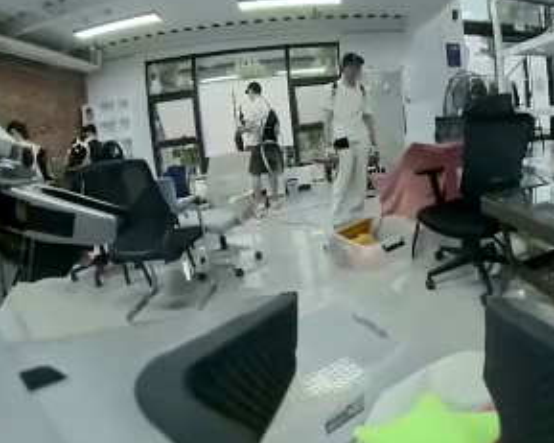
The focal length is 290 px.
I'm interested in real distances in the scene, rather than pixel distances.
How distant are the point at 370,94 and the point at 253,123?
1.911 m

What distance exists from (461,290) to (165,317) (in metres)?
1.831

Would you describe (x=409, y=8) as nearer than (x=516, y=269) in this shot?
No

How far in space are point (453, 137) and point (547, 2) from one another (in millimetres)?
3404

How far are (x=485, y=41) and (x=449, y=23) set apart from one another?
1.022 metres

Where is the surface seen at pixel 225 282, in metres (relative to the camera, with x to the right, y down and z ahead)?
(-0.392, 0.458, 2.319)

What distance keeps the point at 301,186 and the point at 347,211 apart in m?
2.580

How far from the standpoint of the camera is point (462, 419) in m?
0.585

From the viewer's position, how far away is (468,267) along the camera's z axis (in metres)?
1.674

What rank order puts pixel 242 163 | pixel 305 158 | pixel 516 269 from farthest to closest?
pixel 305 158 > pixel 242 163 > pixel 516 269

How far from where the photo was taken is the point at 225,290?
7.234 feet

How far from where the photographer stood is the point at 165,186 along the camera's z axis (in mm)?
2305

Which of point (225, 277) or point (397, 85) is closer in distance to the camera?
point (225, 277)

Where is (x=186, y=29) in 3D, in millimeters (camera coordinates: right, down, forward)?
(-1799, -3182, 4596)

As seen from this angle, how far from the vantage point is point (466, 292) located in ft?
4.759

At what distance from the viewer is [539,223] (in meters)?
0.671

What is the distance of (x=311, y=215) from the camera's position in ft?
11.766

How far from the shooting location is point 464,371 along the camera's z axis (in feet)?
2.577

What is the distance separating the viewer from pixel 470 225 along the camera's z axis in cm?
125.7

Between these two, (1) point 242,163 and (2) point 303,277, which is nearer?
(2) point 303,277

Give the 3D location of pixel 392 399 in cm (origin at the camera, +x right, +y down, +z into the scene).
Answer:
(30.5, 56.3, 81.0)

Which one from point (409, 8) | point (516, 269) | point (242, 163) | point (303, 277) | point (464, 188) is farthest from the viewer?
point (409, 8)

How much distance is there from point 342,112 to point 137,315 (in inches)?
85.96
